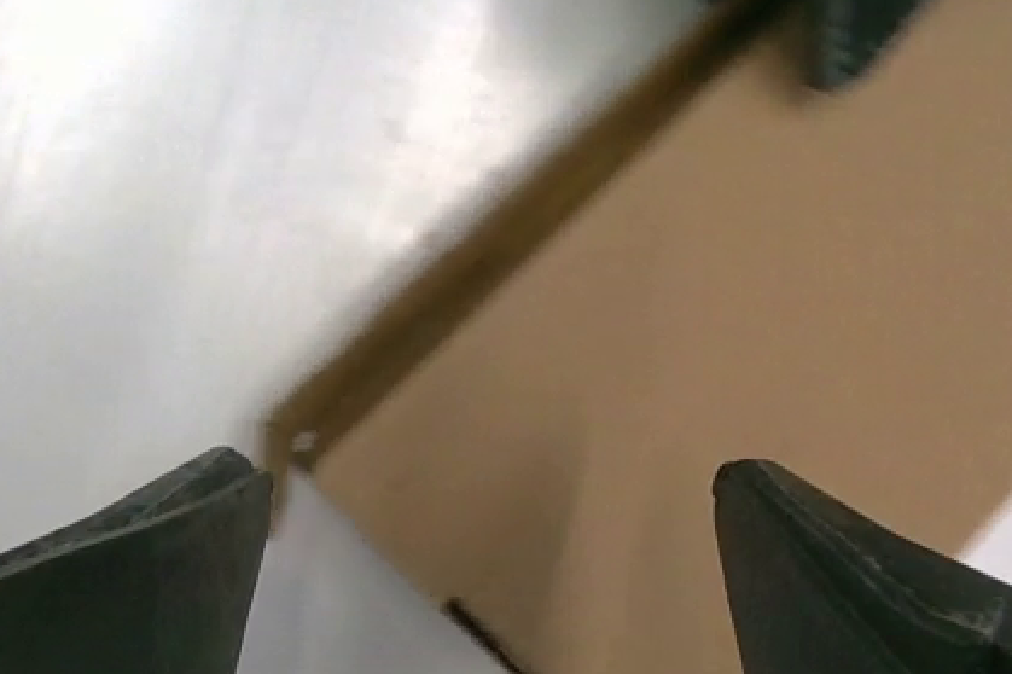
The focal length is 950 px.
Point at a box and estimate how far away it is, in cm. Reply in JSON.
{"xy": [776, 390], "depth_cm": 21.3}
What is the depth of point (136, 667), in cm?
9.7
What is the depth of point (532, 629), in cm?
20.5
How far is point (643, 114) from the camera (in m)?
0.22
